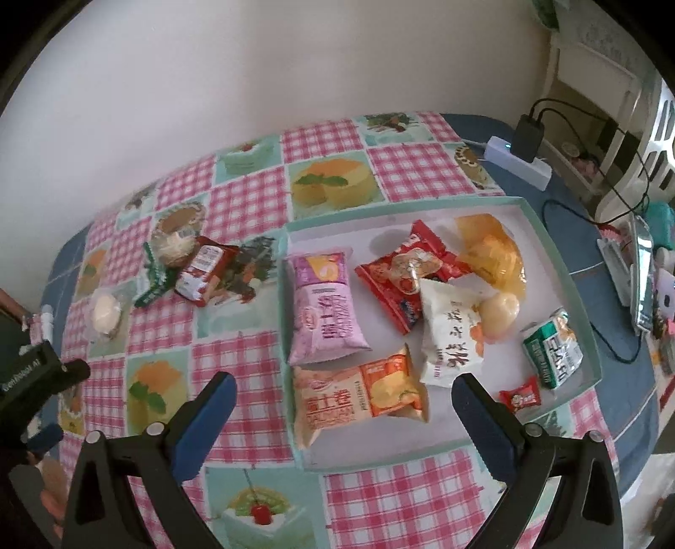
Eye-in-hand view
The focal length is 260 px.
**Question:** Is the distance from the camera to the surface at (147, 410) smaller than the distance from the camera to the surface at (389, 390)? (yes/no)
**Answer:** No

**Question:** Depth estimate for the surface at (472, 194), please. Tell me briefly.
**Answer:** Looks like 290mm.

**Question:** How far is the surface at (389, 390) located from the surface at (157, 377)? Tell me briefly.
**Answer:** approx 251mm

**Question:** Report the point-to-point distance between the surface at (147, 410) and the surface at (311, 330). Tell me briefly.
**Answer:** It's about 223mm.

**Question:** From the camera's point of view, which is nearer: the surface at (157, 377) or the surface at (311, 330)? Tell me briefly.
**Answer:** The surface at (311, 330) is closest.

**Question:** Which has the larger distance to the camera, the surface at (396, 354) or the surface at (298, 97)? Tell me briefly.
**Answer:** That would be the surface at (298, 97).

